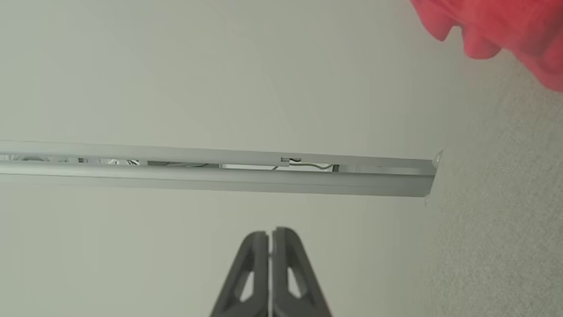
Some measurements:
- Estimate, in the real 3D scene, the distance from point column 86, row 145 to point column 326, row 80. No need to be exact. Reply in plain English.
- About 40 centimeters apart.
- What's the distance to point column 373, row 128 from the camera position? No need to be exact. Reply in plain English.
- It's about 70 centimeters away.
- Of point column 489, row 154 and point column 562, row 285, which is a longer way from the camera? Reply in plain English.
- That's point column 489, row 154.
- What's the 3D distance point column 489, row 154 to point column 373, row 128? No need to be exact. Reply in plain English.
- It's about 41 centimeters.
- What is the true 3D distance from point column 562, row 285 to point column 395, row 31? No need to be exact. Reply in plain English.
- My estimate is 49 centimeters.
- Tell me if point column 395, row 31 is farther away than point column 401, row 181. (yes/no)
- no
